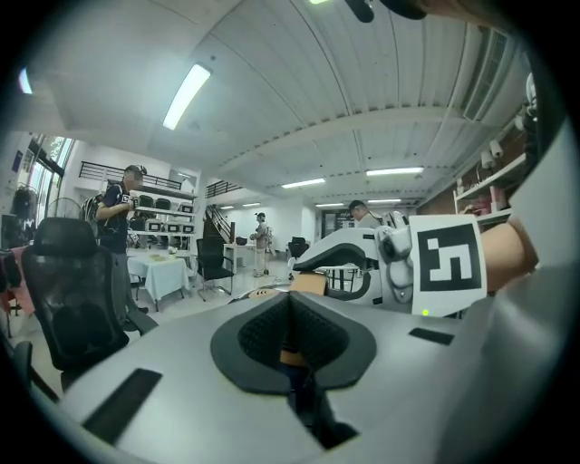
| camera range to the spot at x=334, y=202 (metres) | 5.23 |
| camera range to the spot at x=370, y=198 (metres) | 4.74 |
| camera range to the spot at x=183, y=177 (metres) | 6.71 |
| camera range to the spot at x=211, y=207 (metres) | 5.82 |
